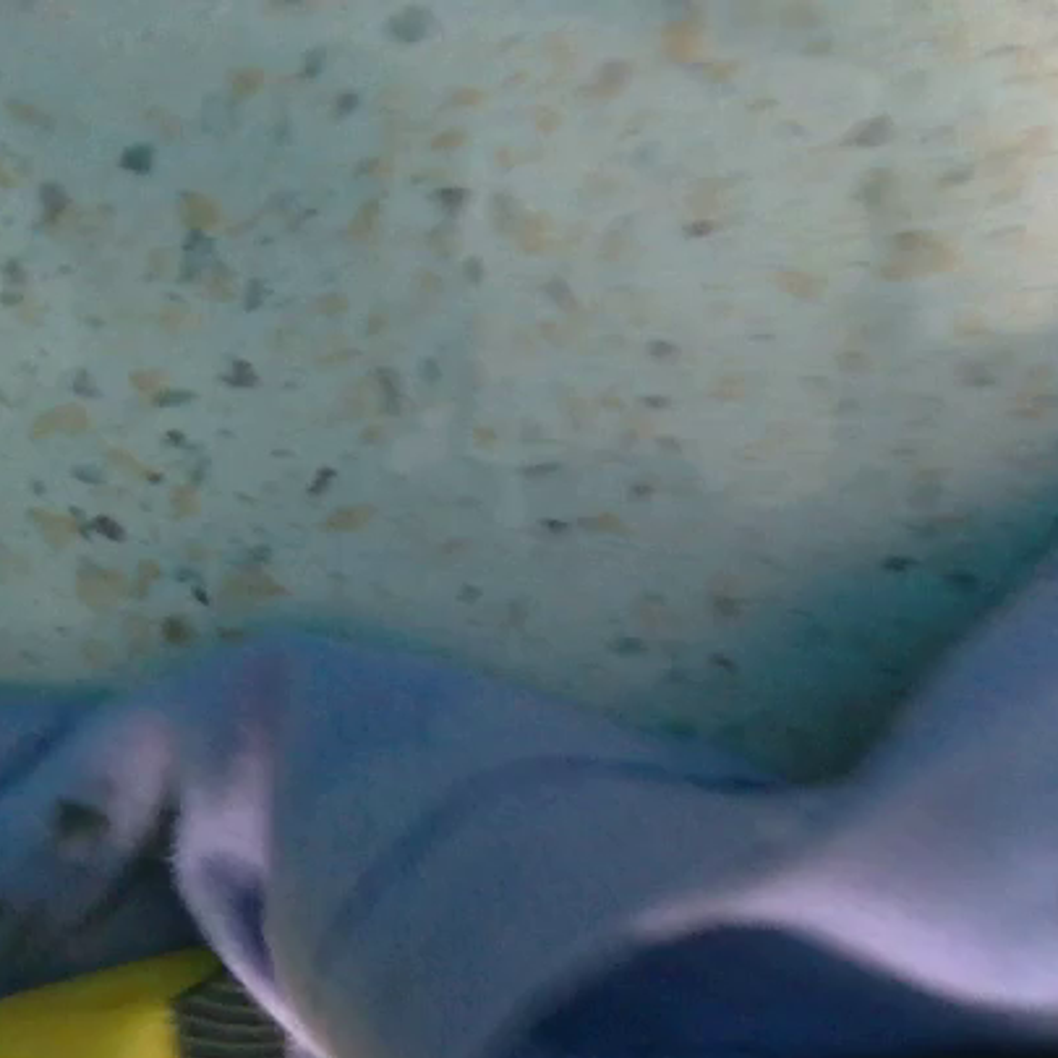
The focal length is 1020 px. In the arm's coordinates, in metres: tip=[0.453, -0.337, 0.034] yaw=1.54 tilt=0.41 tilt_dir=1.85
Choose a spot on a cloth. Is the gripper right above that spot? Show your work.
Cloth: at (612, 991)
Going straight down, the gripper lands at: (666, 985)
Gap right in the image ~ -0.006 m
Gap up in the image ~ 0.001 m
Image right, in the arm's axes = (cos(yaw), sin(yaw)) = (cos(1.54), sin(1.54)) = (0.031, 1.000)
Image up, in the arm's axes = (-sin(yaw), cos(yaw)) = (-1.000, 0.031)
Move = gap right * image right + gap up * image up = -0.006 * (0.031, 1.000) + 0.001 * (-1.000, 0.031) = (-0.001, -0.006) m
Target = tip + move = (0.453, -0.337) + (-0.001, -0.006) = (0.452, -0.343) m
Length of the move = sqrt((-0.001)**2 + (-0.006)**2) = 0.006 m
Lined up (within 0.02 m)? 0.006 < 0.02, so yes
